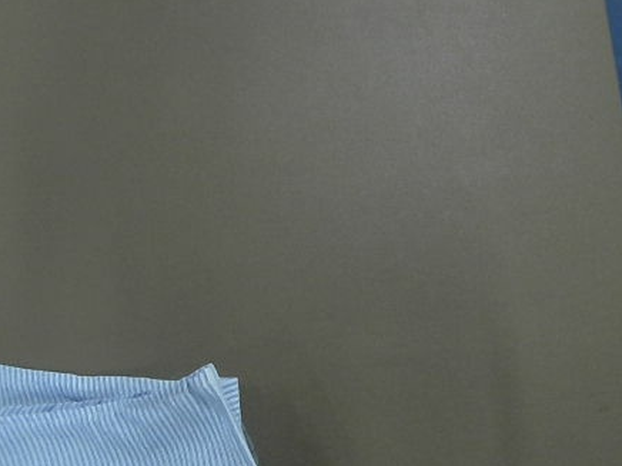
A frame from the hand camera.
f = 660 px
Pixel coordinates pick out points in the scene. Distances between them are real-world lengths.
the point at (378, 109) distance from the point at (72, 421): 20 centimetres.
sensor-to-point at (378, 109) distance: 32 centimetres.
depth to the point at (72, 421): 29 centimetres.
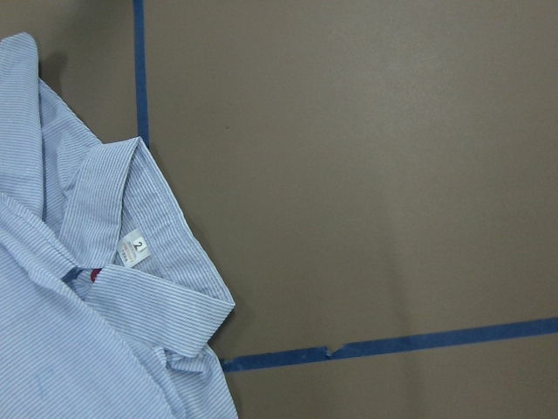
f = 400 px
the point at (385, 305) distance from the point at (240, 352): 11 centimetres.
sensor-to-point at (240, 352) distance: 29 centimetres.
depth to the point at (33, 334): 31 centimetres.
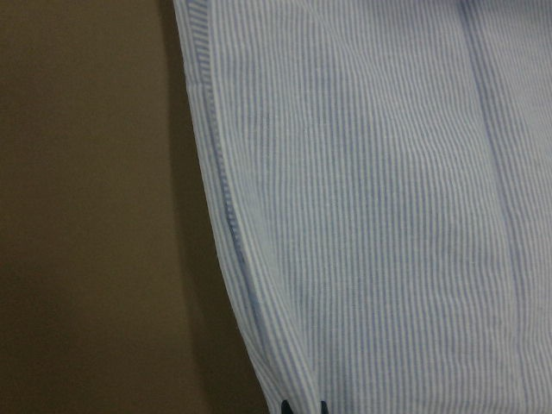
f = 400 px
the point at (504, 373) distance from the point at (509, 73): 14 centimetres.
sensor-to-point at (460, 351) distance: 16 centimetres.
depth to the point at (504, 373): 16 centimetres.
